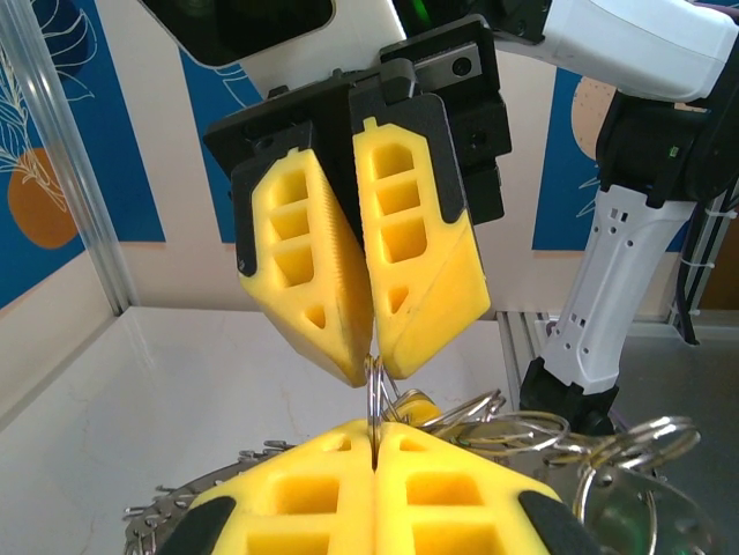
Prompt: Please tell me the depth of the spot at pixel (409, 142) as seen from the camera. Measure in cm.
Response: About 11.8 centimetres.

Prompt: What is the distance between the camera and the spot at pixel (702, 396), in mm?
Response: The camera is 617 millimetres from the spot at pixel (702, 396).

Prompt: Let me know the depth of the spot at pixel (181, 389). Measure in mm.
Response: Somewhere near 682 millimetres.

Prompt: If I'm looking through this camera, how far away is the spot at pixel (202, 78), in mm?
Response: 681 millimetres, roughly.

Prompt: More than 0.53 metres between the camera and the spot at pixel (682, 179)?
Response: no

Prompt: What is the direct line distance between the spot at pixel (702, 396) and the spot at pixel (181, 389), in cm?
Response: 74.3 centimetres

